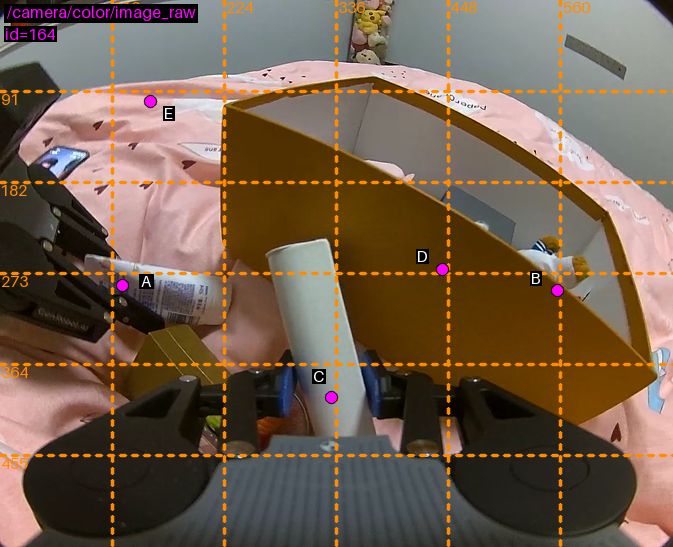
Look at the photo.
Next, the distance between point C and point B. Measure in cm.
10.8 centimeters
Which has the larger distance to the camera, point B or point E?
point E
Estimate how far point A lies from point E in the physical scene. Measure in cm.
29.9 centimeters
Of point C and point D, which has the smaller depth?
point C
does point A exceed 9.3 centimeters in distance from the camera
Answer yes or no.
yes
